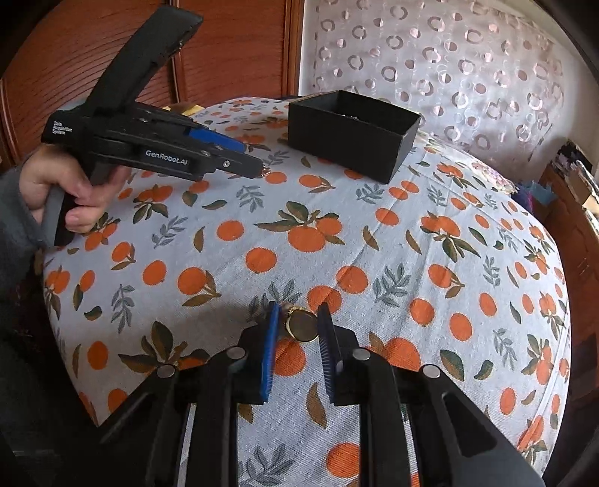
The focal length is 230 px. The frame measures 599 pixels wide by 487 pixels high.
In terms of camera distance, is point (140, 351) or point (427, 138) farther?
point (427, 138)

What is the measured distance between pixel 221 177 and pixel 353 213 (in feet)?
0.44

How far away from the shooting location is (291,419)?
0.310 feet

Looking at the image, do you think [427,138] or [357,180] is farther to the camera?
[427,138]

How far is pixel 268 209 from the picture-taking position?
18.6cm

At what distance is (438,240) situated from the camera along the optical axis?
17.4 centimetres

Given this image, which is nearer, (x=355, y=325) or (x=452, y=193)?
(x=355, y=325)

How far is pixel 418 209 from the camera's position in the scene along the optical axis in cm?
19.7

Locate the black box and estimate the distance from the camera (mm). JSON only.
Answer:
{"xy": [352, 131], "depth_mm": 196}

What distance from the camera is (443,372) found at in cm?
6.2

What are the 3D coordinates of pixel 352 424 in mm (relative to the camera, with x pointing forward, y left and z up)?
(92, -28, -89)

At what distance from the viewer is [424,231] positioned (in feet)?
0.59

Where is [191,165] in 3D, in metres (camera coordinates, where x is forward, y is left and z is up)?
(0.123, 0.065, 0.053)

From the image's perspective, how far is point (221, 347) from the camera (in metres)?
0.12

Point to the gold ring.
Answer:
(302, 325)

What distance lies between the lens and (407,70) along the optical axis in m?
1.31

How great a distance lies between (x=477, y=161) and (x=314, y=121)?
4.219ft

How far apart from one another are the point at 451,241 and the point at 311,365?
16.0cm

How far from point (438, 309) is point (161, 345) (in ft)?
0.59
